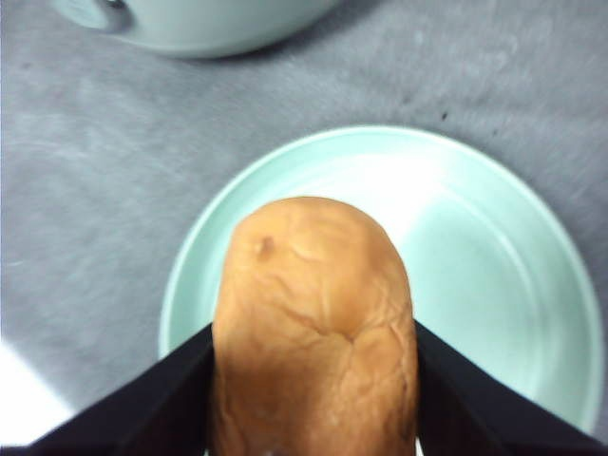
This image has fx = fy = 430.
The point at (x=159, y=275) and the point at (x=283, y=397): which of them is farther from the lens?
The point at (x=159, y=275), it's more distant.
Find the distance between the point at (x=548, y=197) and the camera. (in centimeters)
I'd say 22.2 centimeters.
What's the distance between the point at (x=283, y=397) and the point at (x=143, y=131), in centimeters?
I get 24.4 centimeters.
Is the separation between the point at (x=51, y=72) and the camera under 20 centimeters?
No.
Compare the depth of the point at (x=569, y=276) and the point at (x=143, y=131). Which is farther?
I think the point at (x=143, y=131).
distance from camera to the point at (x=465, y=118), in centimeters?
I'd say 24.0 centimeters.
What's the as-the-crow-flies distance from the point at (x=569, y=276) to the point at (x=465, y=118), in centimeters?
Straight line: 10.0 centimeters.
